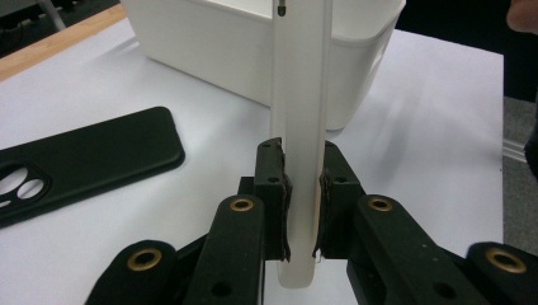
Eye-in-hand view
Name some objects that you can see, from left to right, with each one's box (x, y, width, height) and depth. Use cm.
- black phone case: [0, 107, 184, 120], 22.0 cm
- white plastic bin: [121, 0, 284, 130], 24.3 cm

